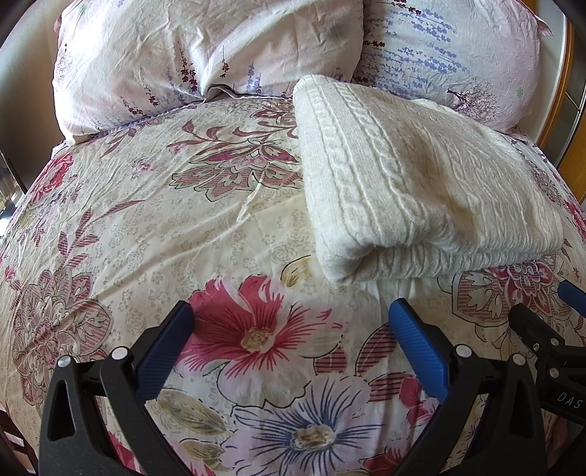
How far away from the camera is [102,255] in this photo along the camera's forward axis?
0.407 ft

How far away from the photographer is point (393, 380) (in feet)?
0.28

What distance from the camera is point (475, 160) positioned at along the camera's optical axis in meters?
0.12

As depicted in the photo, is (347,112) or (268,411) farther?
(347,112)

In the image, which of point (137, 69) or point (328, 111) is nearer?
point (328, 111)

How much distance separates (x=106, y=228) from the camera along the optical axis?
140mm

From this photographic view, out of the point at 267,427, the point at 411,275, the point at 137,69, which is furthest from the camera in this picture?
the point at 137,69

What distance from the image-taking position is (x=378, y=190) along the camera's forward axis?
0.302ft

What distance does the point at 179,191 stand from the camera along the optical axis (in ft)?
0.53

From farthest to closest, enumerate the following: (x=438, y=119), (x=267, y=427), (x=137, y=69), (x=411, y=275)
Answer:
(x=137, y=69) → (x=438, y=119) → (x=411, y=275) → (x=267, y=427)

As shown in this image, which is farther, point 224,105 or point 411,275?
point 224,105

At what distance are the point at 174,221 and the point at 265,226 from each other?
0.207ft

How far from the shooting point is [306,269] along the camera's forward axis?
0.12 meters

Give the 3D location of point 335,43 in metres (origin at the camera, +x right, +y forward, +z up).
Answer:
(0.053, 0.212, 0.243)

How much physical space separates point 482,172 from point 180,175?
0.23 meters

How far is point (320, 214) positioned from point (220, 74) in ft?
0.83

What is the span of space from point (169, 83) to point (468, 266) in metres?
0.37

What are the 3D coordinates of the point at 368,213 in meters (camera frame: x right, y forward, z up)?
(0.029, 0.086, 0.009)

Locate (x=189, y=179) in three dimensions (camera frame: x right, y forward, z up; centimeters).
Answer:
(-8.3, 17.0, 4.7)

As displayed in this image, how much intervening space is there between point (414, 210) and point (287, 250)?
6.7 cm

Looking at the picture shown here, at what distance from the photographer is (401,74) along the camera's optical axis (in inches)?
10.08

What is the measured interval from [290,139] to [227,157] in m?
0.06

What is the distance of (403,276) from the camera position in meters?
0.12
